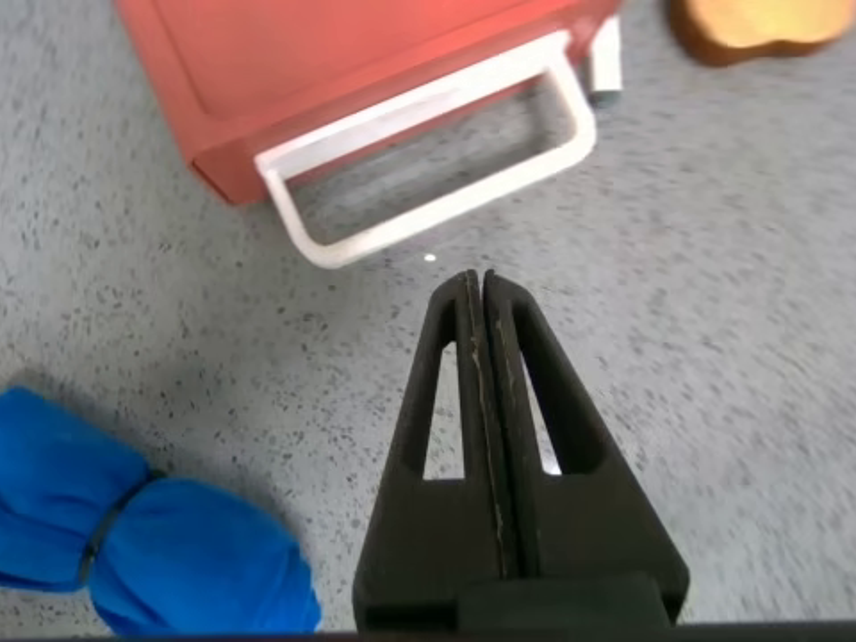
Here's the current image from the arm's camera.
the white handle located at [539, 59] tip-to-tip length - 149 mm.
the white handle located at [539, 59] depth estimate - 262 mm.
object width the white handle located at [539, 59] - 57 mm.
